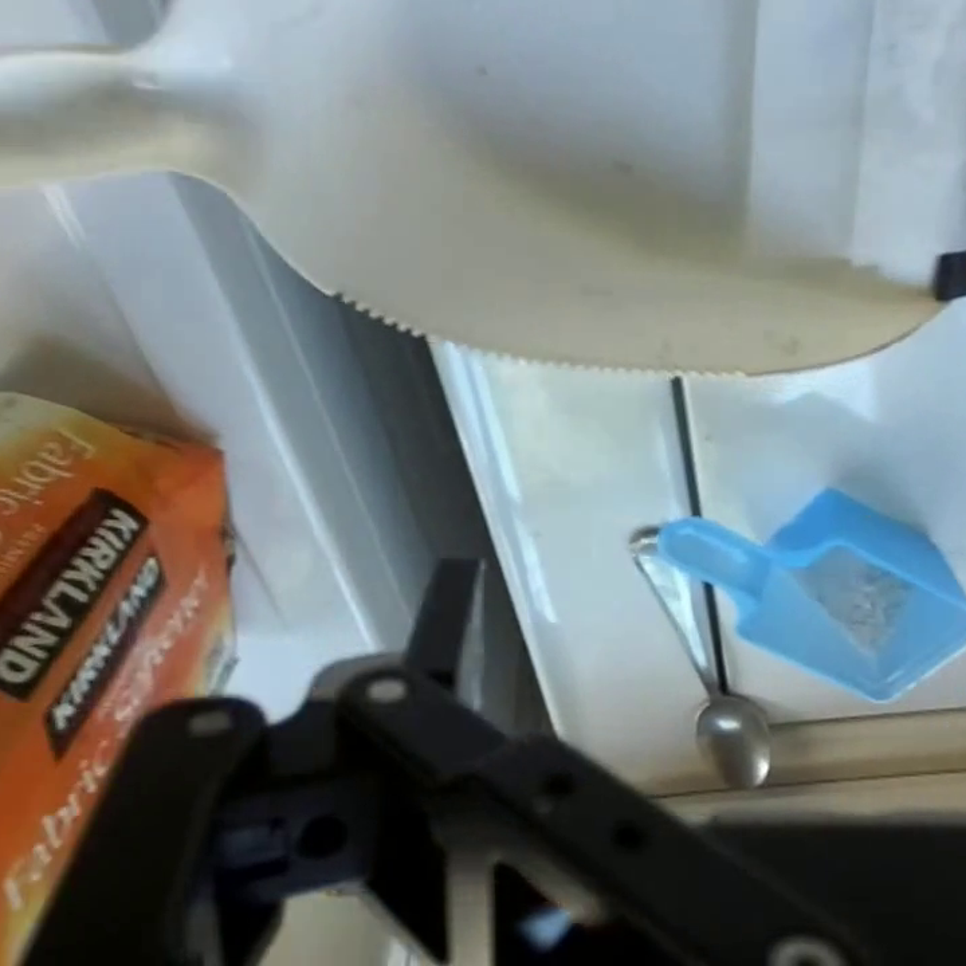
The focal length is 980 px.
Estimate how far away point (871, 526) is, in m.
0.370
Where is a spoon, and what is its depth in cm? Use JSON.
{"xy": [730, 729], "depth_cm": 46.9}
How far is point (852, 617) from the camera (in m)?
0.400
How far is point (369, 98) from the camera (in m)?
0.274
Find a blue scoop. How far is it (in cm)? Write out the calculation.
Location: (855, 605)
Opposite edges: (783, 658), (861, 503)
Apparent size = sqrt((861 - 783)^2 + (658 - 503)^2) = 174 px
Real size: about 6.7 cm
Distance from the camera = focal length * real size / apparent size = 980 * 6.7 / 174 = 37.7 cm
